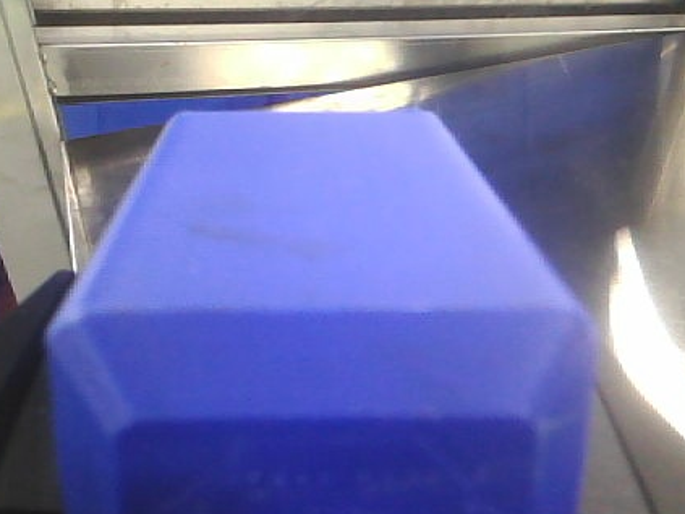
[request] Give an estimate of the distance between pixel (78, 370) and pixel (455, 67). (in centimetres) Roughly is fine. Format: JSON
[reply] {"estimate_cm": 60}
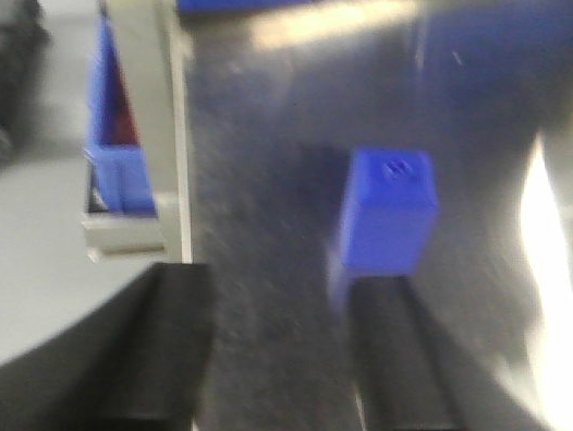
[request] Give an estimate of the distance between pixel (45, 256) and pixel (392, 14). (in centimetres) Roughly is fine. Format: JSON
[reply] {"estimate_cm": 93}
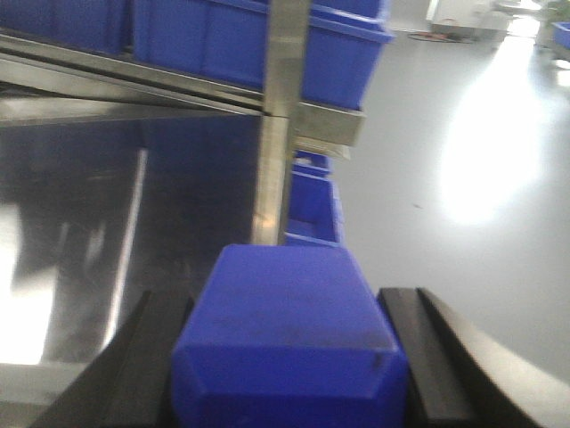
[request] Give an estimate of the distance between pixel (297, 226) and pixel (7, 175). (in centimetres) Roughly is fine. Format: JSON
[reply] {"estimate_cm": 117}
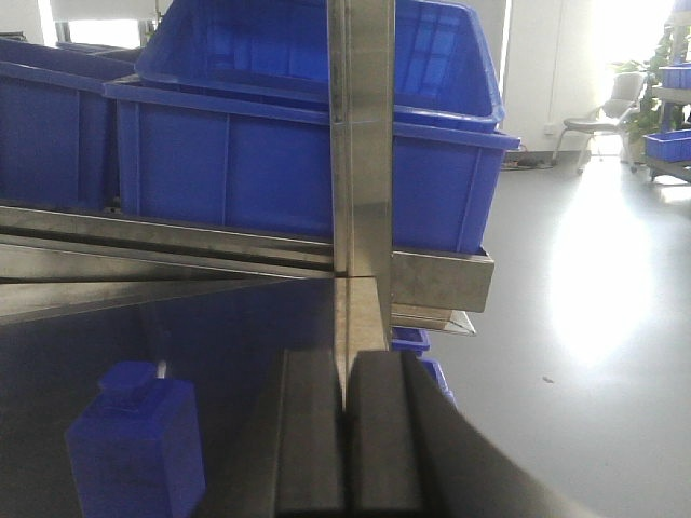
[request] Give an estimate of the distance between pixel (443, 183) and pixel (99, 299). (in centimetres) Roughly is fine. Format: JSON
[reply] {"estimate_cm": 39}
